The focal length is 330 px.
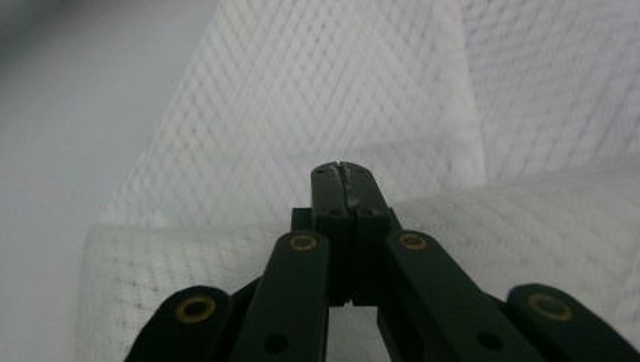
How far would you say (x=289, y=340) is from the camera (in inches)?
1.85

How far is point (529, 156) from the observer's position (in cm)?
12.2

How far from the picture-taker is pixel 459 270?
63mm

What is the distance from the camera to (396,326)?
0.07 m

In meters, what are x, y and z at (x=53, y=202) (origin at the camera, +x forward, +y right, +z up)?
(0.174, -0.142, -0.012)

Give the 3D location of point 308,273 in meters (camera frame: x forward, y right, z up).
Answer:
(0.062, -0.002, -0.018)

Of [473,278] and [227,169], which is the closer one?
[473,278]

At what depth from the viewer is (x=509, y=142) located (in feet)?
0.41

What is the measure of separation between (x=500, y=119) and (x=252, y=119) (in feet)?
0.35

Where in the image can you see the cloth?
(302, 91)

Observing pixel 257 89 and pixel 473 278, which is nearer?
pixel 473 278

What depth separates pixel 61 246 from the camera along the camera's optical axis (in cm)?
16.6

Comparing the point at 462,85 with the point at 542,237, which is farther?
the point at 462,85

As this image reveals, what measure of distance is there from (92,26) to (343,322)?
223mm

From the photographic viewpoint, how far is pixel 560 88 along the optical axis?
0.12 meters

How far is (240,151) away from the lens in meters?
0.15

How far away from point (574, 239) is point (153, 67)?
0.677 ft

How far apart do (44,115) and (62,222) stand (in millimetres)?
70
